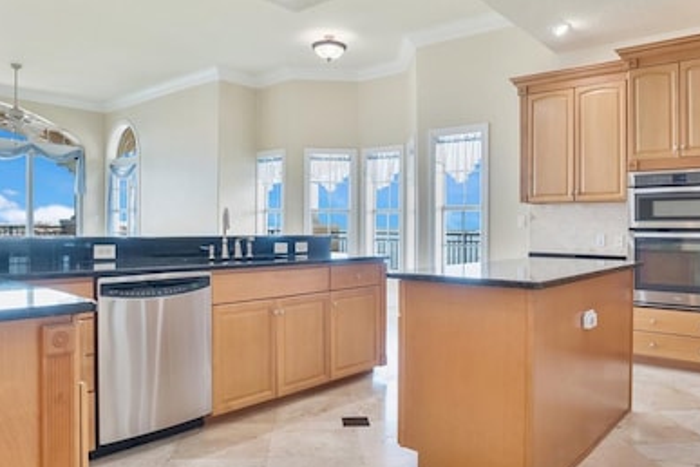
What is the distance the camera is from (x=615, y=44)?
467cm

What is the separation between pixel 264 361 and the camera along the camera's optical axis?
11.0 ft

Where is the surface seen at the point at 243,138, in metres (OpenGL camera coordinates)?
(-1.43, 1.29, -7.43)

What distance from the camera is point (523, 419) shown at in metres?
2.13

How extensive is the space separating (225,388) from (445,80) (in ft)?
12.4

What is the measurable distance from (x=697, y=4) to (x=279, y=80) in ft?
15.9

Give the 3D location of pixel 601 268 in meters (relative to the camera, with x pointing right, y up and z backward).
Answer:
(1.25, -0.18, -2.66)

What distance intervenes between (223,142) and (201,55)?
1.12 metres

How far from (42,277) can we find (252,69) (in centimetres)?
531

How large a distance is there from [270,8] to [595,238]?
3.65m

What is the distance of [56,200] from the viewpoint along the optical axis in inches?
356

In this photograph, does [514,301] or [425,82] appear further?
[425,82]

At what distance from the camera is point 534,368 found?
212 centimetres

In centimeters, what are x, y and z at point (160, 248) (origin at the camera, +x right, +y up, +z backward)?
(-122, -10, -359)

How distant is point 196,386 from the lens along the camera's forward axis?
300 centimetres

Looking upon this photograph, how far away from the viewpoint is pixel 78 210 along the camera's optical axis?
9180mm

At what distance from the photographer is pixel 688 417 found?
10.3 ft

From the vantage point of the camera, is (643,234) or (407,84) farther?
(407,84)

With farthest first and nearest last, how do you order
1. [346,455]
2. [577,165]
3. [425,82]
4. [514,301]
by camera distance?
[425,82], [577,165], [346,455], [514,301]

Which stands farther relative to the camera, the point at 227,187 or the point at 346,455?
the point at 227,187

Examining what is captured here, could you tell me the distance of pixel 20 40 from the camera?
617cm

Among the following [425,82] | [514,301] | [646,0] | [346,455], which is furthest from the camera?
[425,82]

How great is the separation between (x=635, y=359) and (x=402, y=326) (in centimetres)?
281
